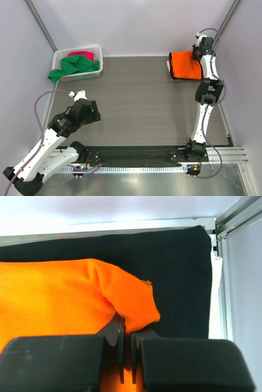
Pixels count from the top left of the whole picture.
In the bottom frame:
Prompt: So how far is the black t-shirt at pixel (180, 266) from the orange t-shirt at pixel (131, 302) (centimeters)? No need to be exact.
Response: About 10 centimeters apart.

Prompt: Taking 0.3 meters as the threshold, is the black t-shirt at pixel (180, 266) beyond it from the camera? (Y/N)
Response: N

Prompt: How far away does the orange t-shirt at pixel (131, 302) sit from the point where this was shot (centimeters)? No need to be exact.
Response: Close to 10 centimeters.

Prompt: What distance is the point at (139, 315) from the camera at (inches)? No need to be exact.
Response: Around 4 inches.

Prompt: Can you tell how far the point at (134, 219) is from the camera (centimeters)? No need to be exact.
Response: Around 26 centimeters.

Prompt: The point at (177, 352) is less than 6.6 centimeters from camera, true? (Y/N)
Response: Y

